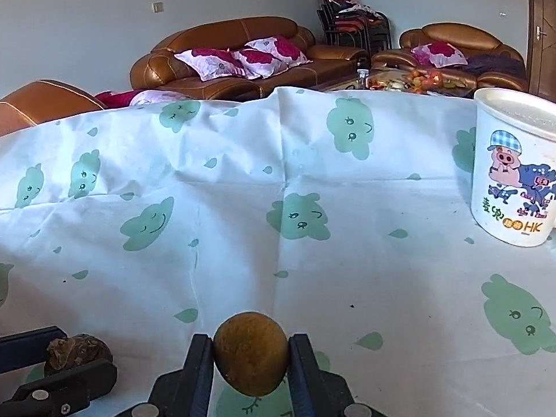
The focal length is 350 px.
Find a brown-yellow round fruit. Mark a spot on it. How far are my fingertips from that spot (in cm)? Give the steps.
Where the fingertips would meet: pixel (250, 351), depth: about 12.9 cm
Brown-yellow round fruit: pixel (252, 359), depth: about 11.0 cm
Ahead = object depth - fingertip depth = 11.0 - 12.9 = -1.9 cm
Right of the fingertips: about 0.0 cm
Down from the fingertips: about -0.3 cm
Distance = sqrt(ahead^2 + right^2 + down^2) = sqrt((-1.9)^2 + 0.0^2 + (-0.3)^2) = 1.9 cm
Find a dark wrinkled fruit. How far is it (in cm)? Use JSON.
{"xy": [79, 353], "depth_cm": 15.7}
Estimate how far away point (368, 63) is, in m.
3.036
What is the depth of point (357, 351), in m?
0.163
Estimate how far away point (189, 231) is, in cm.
26.2
